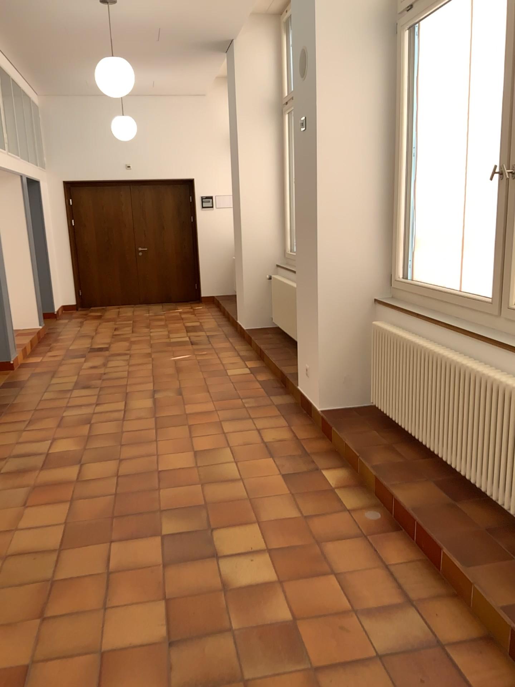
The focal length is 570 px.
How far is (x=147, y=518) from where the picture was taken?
304cm

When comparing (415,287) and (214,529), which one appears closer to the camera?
(214,529)

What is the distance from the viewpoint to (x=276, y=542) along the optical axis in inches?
110

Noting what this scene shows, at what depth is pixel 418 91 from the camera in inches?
156

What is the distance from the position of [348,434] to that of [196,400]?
157cm

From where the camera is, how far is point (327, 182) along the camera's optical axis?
158 inches

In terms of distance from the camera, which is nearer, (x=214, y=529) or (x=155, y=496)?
(x=214, y=529)

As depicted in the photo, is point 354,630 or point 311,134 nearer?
point 354,630

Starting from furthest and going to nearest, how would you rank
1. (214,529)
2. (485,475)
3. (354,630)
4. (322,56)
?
(322,56), (214,529), (485,475), (354,630)

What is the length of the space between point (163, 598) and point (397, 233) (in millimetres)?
2867

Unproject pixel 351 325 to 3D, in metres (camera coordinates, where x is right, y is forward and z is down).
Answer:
(0.70, 4.22, -0.08)

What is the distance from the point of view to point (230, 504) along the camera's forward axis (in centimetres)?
317

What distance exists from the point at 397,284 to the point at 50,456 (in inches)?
105

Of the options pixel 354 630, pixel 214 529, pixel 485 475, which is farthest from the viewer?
pixel 214 529

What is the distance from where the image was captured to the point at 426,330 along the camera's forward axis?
3.47 meters

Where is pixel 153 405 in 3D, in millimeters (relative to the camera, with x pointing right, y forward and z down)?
(-879, 4859, 588)

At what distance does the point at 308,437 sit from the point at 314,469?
54cm

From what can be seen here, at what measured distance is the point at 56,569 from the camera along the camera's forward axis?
2.63 meters

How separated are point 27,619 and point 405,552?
1.67 m

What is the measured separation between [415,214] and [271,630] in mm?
3022

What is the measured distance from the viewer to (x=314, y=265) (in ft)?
14.0

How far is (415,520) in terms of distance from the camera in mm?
2764

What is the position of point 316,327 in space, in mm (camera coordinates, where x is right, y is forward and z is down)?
(452, 4301, -64)
